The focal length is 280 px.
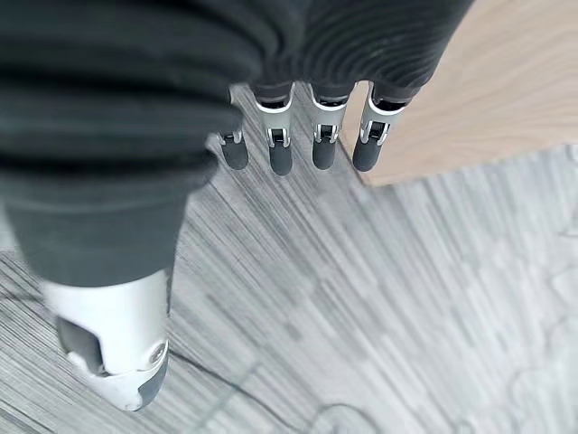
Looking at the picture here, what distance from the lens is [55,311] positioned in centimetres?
7.5

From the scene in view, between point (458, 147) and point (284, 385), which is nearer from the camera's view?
point (458, 147)

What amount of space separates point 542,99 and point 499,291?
0.87m

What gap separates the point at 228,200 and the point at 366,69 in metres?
0.50

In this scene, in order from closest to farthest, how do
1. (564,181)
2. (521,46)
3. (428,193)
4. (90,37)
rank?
1. (90,37)
2. (521,46)
3. (428,193)
4. (564,181)

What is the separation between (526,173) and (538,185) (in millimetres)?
116

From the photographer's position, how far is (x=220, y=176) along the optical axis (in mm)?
563

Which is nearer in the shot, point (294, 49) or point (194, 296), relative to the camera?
point (294, 49)

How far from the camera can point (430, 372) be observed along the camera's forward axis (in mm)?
847

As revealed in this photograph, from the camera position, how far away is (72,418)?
451mm

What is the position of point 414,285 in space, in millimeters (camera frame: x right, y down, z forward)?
(396, 155, 812)

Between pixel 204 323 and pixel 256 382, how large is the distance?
0.18 meters

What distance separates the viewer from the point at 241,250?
58.2cm

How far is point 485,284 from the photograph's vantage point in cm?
96.4

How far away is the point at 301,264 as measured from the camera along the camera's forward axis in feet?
2.11

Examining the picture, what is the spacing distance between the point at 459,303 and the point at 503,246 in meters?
0.31

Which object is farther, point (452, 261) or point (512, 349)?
point (512, 349)

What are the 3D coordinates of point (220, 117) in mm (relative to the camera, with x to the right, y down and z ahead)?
(-13, -27, 67)

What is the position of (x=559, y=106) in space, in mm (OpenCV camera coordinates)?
(362, -160, 355)

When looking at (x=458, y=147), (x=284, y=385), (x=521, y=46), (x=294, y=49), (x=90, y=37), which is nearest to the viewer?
(x=90, y=37)

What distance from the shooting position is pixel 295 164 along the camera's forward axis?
0.64m

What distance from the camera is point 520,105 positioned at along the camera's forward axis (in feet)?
1.26

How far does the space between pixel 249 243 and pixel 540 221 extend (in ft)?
4.07
